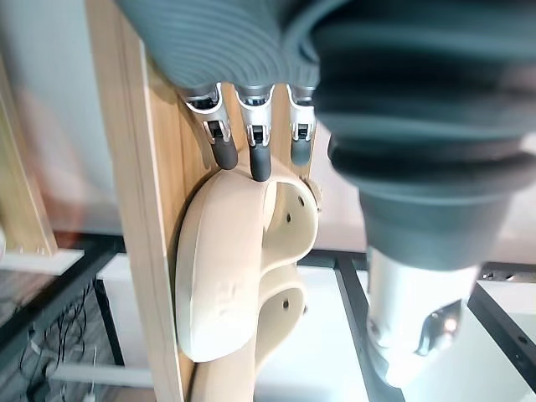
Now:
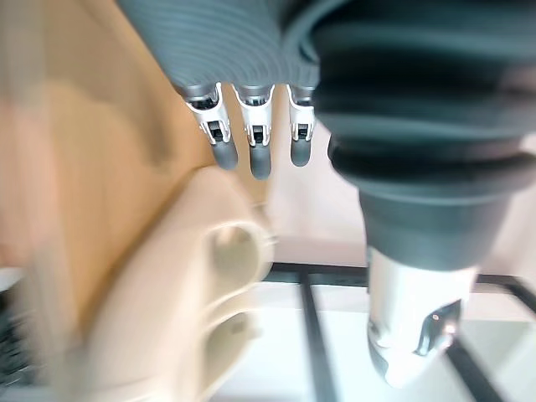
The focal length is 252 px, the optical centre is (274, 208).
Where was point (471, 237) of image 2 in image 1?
on the gripper
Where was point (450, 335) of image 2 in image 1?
on the gripper
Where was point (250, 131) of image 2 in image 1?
on the gripper
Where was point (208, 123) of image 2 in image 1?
on the gripper
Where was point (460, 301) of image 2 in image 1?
on the gripper
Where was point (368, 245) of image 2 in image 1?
on the gripper
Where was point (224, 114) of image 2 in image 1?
on the gripper
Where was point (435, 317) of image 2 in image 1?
on the gripper
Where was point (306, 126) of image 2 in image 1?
on the gripper
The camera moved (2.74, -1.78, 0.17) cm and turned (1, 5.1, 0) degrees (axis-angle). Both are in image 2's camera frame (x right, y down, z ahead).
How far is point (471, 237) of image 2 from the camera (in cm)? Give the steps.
Same point in image 1: it moves with the camera, so can't triangulate
Depth ≈ 4.8 cm
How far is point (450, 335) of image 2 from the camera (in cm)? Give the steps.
Same point in image 1: it moves with the camera, so can't triangulate
Depth ≈ 6.3 cm
